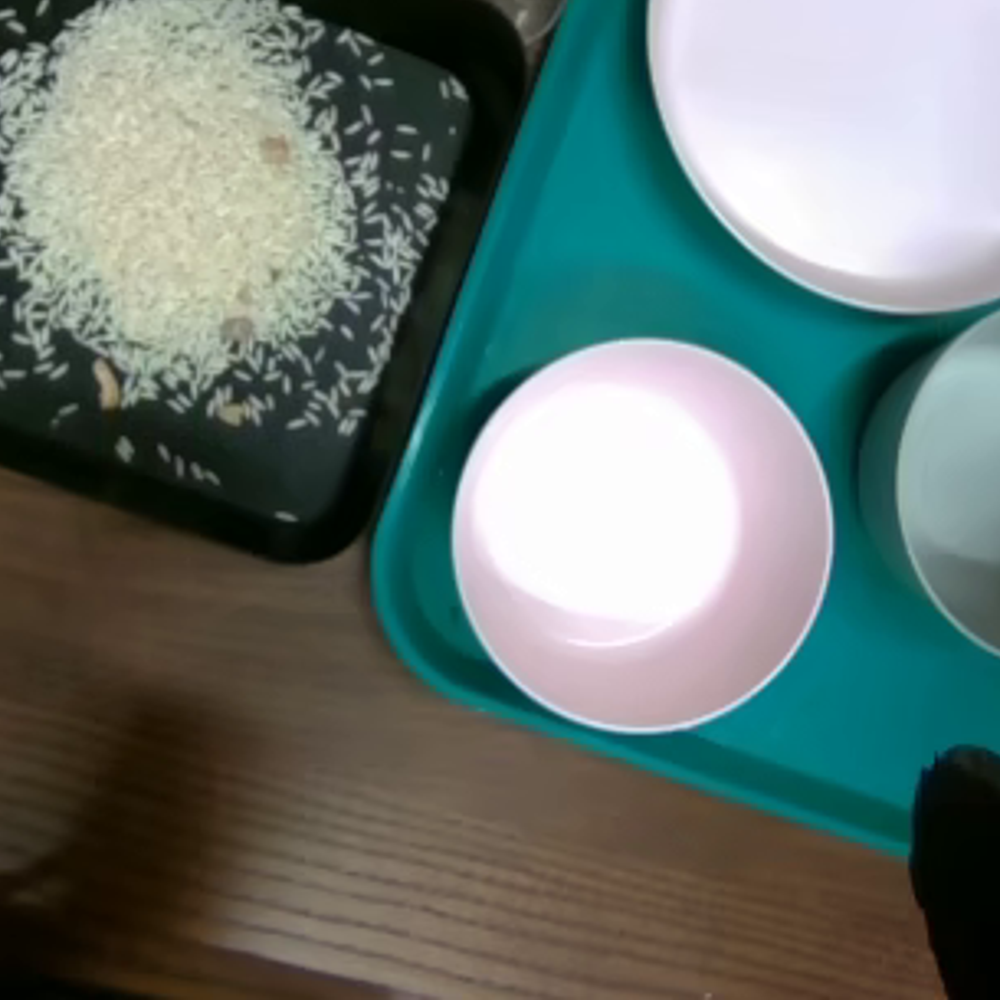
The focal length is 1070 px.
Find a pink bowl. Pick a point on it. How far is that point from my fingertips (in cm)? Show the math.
Where the fingertips would meet: at (402, 790), depth ≈ 9.5 cm
Pink bowl: at (647, 503), depth ≈ 36.6 cm
Forward = object depth − fingertip depth = 36.6 − 9.5 = 27.1 cm
Right of the fingertips ≈ 8.1 cm
Down from the fingertips ≈ -0.3 cm
Straight-line distance = √(forward² + right² + down²) = √(27.1² + 8.1² + (-0.3)²) = 28.3 cm
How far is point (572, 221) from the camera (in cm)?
37.2
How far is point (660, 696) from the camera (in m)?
0.34
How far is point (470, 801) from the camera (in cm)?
36.5
